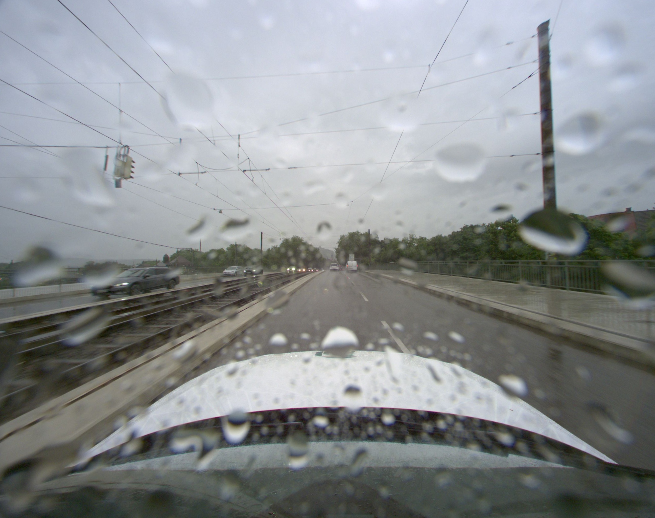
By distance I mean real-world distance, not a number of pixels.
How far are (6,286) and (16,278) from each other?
63cm

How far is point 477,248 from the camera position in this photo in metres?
56.0

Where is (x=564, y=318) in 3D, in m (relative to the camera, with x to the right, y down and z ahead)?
(5.21, 1.34, 5.50)

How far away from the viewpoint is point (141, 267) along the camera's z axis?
25.8 meters

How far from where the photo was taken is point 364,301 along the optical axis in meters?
9.00

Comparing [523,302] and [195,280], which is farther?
[195,280]

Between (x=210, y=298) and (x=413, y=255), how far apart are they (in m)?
70.5

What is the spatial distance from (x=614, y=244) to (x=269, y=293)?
40.6m

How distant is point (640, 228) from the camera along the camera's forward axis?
3474 centimetres

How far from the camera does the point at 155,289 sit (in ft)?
47.0

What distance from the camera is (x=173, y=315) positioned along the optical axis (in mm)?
7070

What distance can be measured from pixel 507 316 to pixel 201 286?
585 inches

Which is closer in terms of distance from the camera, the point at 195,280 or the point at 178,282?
the point at 178,282

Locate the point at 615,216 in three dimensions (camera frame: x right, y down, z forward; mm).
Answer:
(51043, -7244, 44190)

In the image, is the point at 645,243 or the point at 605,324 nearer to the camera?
the point at 605,324

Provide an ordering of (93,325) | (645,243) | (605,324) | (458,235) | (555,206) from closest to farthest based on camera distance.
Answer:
(605,324) → (93,325) → (555,206) → (645,243) → (458,235)

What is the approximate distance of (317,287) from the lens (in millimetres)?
13991

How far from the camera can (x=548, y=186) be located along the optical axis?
10611 mm

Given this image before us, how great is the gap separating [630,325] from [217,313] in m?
9.40

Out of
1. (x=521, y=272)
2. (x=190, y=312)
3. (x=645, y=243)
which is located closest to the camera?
(x=190, y=312)

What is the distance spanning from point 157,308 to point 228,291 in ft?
16.4

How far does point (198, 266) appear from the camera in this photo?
3656 cm

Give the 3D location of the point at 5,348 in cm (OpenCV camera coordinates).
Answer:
(-555, 152, 416)
